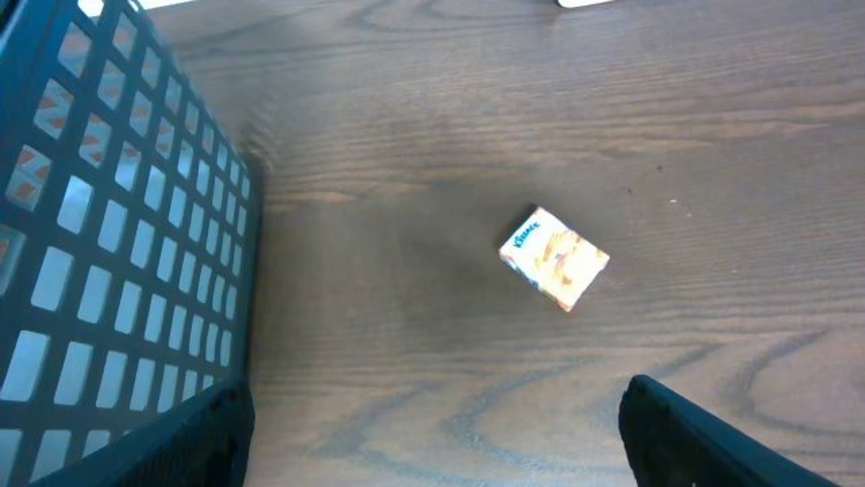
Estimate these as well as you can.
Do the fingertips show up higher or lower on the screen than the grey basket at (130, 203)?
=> lower
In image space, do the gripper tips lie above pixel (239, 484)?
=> yes
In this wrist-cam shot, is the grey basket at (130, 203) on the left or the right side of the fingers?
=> left
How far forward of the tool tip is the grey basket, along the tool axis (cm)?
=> 15.2
